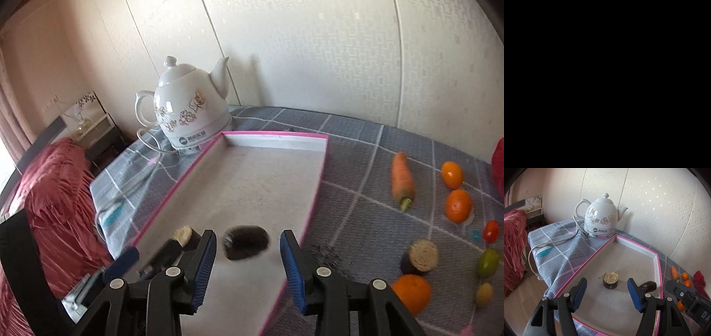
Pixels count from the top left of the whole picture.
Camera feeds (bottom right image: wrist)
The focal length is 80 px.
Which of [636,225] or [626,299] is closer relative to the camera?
[626,299]

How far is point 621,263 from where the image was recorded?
0.751ft

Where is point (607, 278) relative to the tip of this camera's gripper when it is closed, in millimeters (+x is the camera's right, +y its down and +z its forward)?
(2, 5, 24)

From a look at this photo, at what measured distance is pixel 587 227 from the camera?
12.43 inches

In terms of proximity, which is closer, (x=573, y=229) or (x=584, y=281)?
(x=584, y=281)

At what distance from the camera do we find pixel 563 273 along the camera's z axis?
5.54 inches

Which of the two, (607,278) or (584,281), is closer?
(584,281)

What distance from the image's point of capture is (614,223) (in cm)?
31.0

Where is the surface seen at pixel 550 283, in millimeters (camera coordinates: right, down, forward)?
(-121, 55, 133)

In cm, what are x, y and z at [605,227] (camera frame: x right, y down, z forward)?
(-0.4, -12.1, 30.1)

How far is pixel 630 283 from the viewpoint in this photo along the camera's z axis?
103mm

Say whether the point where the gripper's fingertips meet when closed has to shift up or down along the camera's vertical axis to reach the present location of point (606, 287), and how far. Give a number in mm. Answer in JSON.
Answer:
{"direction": "down", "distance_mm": 26}

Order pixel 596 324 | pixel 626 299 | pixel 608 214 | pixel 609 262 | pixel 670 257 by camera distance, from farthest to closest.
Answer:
1. pixel 670 257
2. pixel 608 214
3. pixel 609 262
4. pixel 626 299
5. pixel 596 324

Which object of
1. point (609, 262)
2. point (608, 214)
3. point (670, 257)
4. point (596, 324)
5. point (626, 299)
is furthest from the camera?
point (670, 257)

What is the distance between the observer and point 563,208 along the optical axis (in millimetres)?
717

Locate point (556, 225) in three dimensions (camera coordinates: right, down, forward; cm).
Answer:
(-29.5, -18.8, 36.8)

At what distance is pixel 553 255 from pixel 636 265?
0.847ft

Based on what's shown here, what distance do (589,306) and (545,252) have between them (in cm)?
20.7

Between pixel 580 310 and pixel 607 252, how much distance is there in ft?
0.620

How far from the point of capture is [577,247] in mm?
207

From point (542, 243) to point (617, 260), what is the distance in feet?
0.889

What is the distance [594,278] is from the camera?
176 millimetres

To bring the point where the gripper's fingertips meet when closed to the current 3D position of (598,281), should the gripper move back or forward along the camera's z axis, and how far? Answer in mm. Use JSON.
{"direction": "forward", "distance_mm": 40}

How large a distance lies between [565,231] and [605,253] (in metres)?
0.228

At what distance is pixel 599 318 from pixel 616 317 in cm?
3.1

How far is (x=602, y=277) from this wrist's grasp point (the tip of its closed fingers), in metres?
0.052

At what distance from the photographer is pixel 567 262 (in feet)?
0.527
